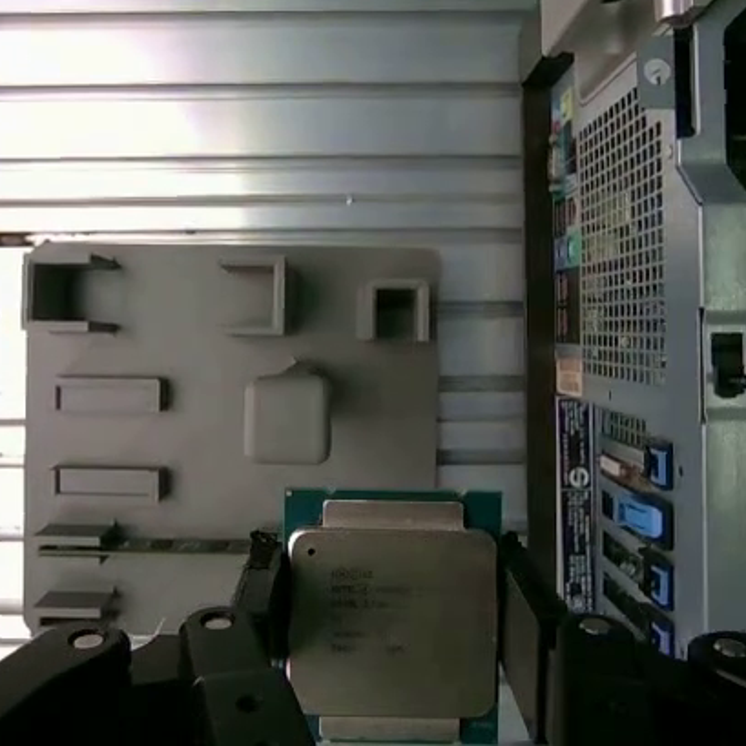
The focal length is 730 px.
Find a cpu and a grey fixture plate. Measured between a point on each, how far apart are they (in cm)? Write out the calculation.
Cpu: at (389, 619), depth ≈ 14.2 cm
Grey fixture plate: at (225, 400), depth ≈ 38.3 cm
Offset in the image plane ≈ 7.5 cm
Depth offset = 38.3 - 14.2 = 24.1 cm
Distance = √(offset in the image plane² + depth offset²) = √(7.5² + 24.1²) = 25.2 cm
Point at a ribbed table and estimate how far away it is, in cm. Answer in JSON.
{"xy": [243, 51], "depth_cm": 39.2}
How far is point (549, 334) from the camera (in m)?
0.371
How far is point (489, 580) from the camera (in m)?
0.143
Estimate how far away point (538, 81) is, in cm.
36.6
